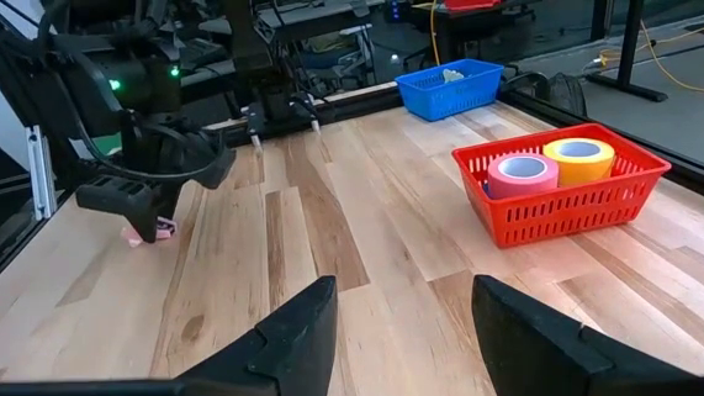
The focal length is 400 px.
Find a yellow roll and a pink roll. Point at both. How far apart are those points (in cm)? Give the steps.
Yellow roll: at (582, 156), depth ≈ 36.7 cm
Pink roll: at (522, 173), depth ≈ 36.1 cm
Offset across the image ≈ 6.1 cm
Depth offset = 36.7 − 36.1 = 0.6 cm
Total distance = √(offset across the image² + depth offset²) = √(6.1² + 0.6²) = 6.1 cm
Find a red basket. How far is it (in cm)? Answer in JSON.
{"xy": [599, 204], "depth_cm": 33.4}
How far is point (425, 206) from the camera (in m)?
0.434
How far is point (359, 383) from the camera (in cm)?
26.3
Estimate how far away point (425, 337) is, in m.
0.286
